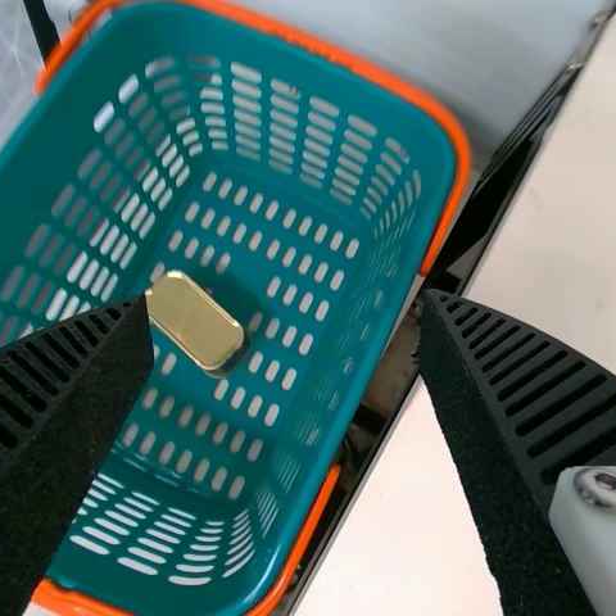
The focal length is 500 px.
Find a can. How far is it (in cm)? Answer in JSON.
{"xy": [196, 321], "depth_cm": 43.6}
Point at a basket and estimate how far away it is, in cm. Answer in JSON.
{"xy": [140, 34], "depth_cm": 34.0}
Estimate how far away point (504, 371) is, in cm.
9.9
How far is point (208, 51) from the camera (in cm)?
37.2
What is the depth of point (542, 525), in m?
0.071
